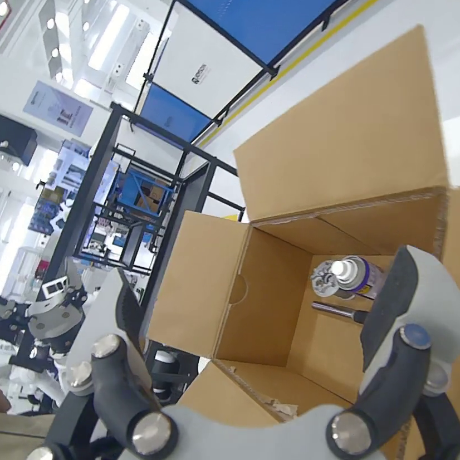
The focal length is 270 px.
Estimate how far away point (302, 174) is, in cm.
32.0
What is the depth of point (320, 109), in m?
0.27
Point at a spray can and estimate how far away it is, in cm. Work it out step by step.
Pixel: (356, 275)
Edges: (350, 292), (362, 258)
Apparent size = sqrt((362 - 350)^2 + (292 - 258)^2) = 36 px
Real size: about 4.5 cm
Depth = focal length * real size / apparent size = 270 * 4.5 / 36 = 33.8 cm
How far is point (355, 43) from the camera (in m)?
1.73
